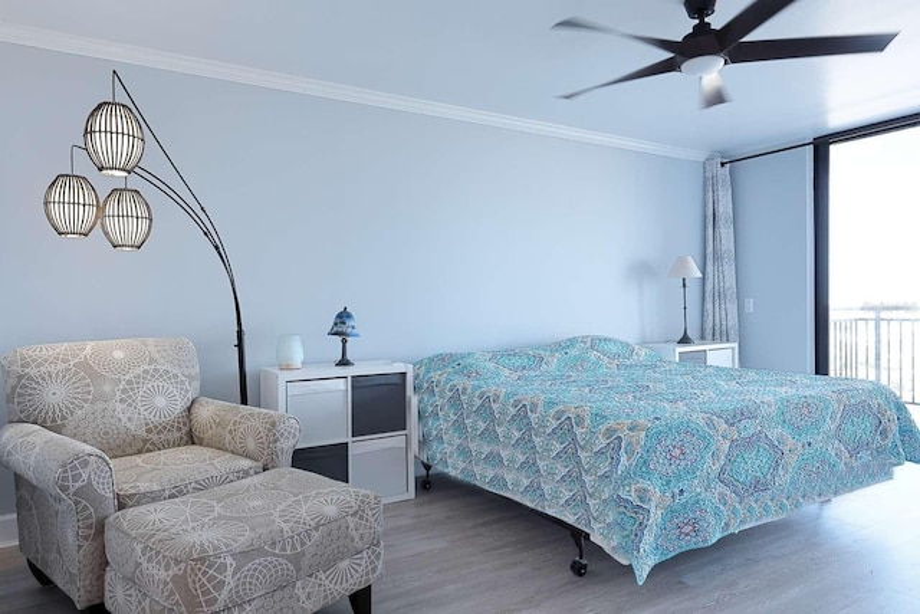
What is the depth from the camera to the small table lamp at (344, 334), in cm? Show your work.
Opposite edges: (338, 312), (351, 365)
Real span across the view ≈ 29.6 cm
Span in the image = √((351 − 338)² + (365 − 312)²) = 55 px
Focal length ≈ 650 px
Depth = focal length × real span / span in the image = 650 × 29.6 / 55 = 349.8 cm
